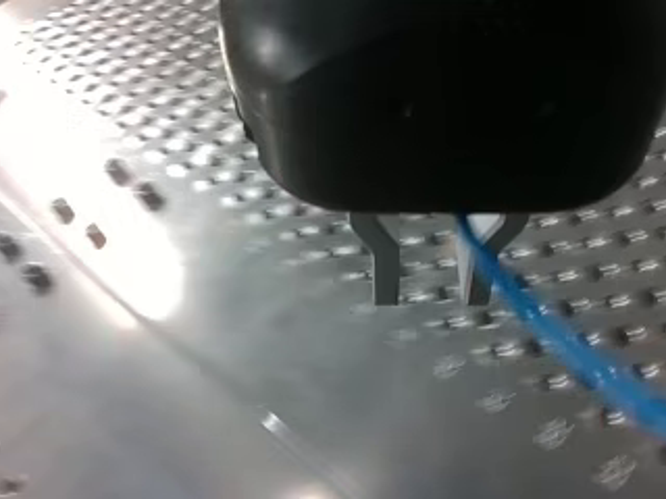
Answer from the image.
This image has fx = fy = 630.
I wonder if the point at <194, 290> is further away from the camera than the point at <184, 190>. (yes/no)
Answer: No.
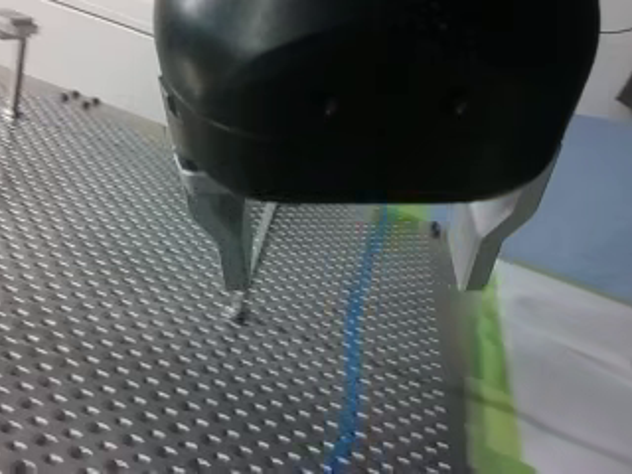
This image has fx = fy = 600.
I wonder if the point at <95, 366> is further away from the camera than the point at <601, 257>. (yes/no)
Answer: No.
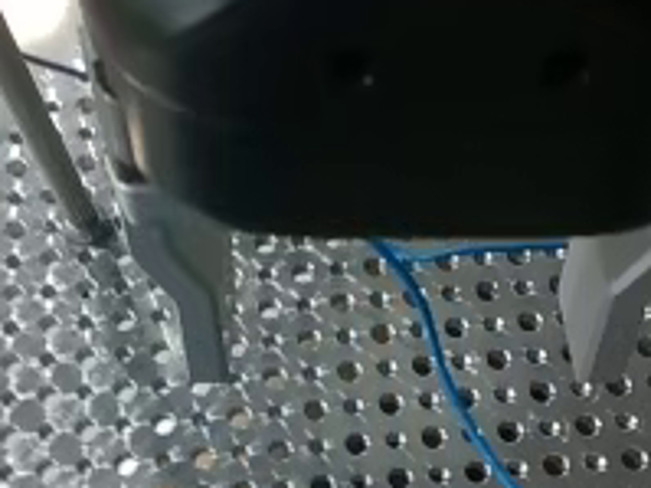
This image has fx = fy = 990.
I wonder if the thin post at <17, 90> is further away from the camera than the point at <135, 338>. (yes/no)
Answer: No.
